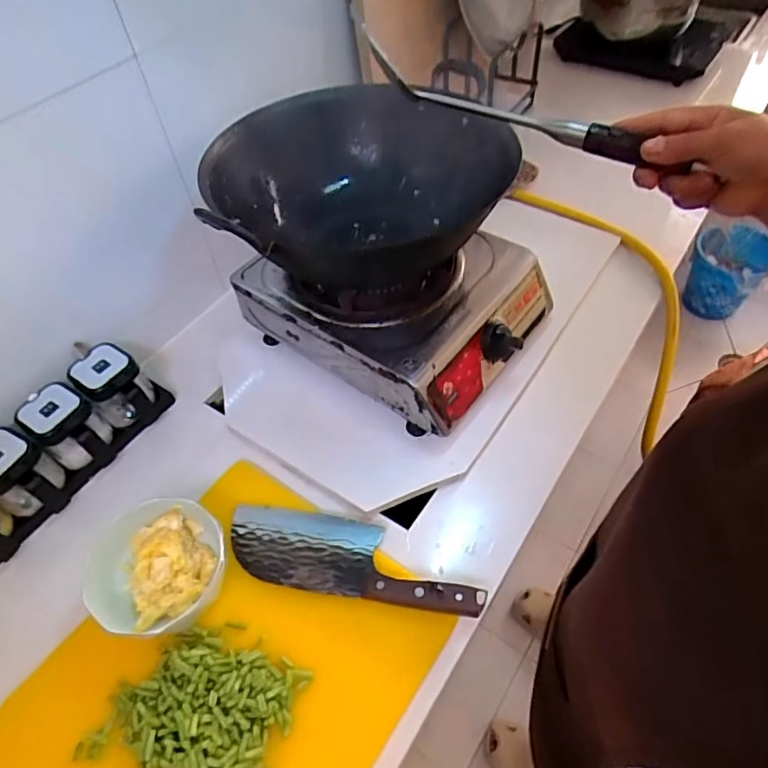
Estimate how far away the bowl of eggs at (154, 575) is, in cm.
59.8
